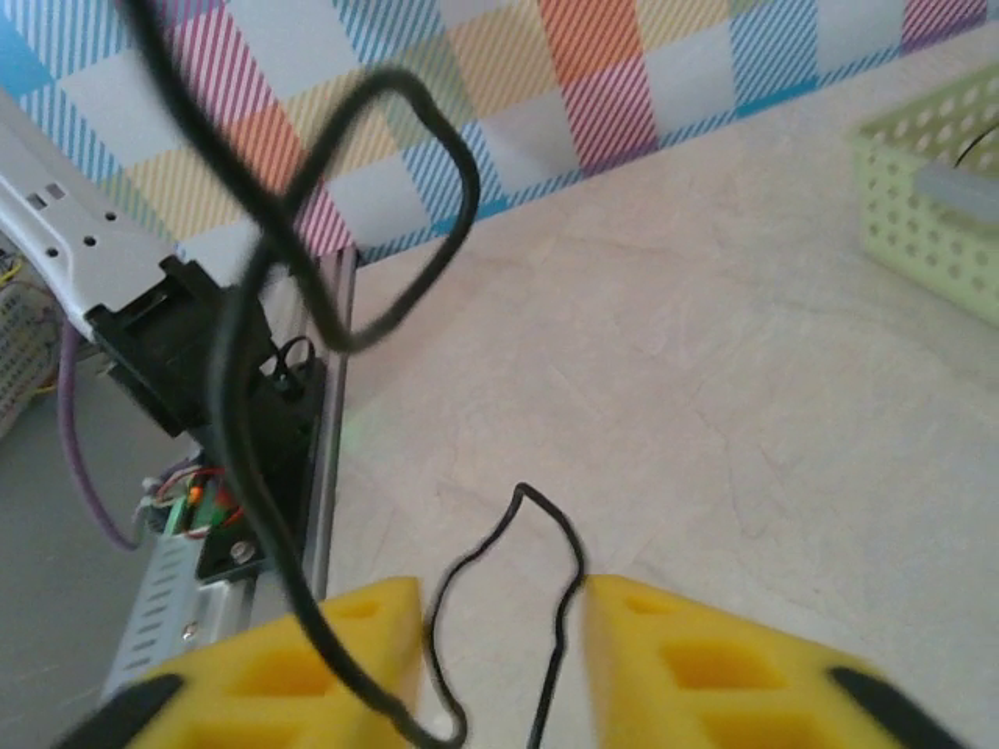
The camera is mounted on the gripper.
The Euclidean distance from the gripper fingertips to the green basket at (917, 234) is 14.0 inches.
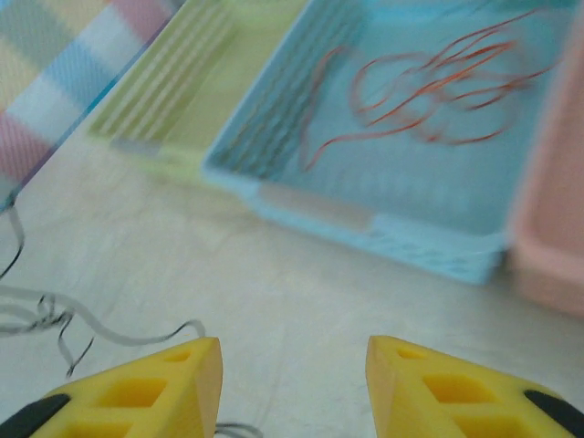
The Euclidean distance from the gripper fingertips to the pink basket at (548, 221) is 8.5 inches.
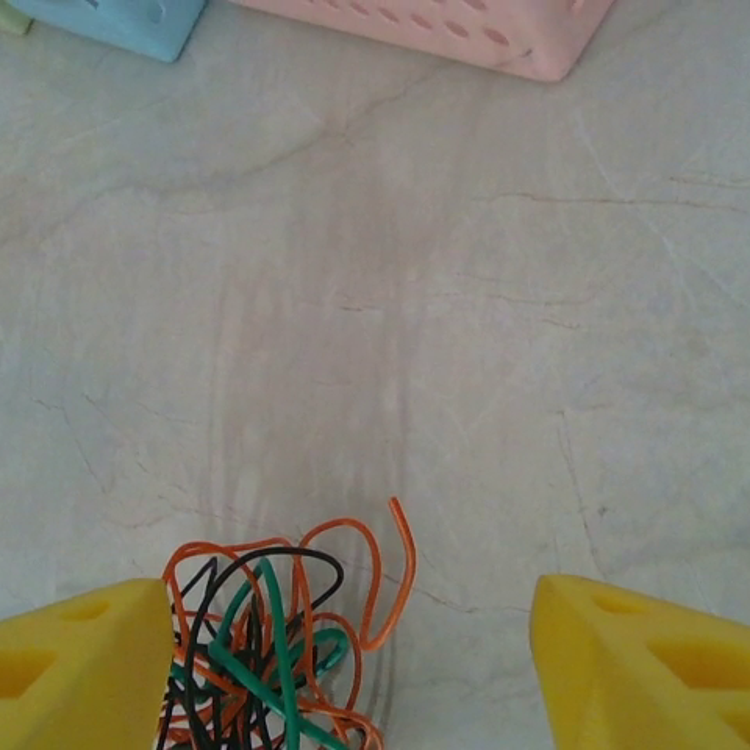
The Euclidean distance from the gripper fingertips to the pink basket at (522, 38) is 6.0 inches.
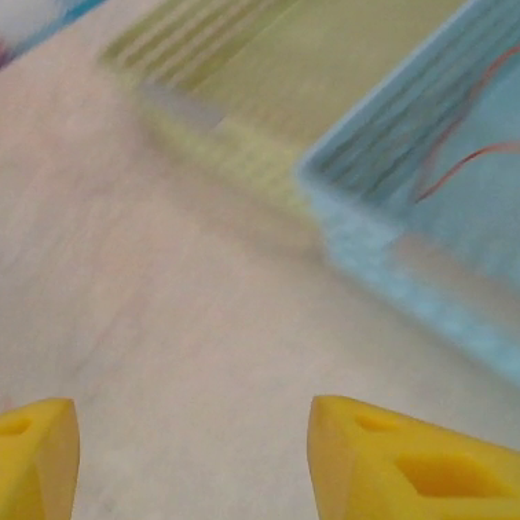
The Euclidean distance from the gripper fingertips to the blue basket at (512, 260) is 10.2 inches.
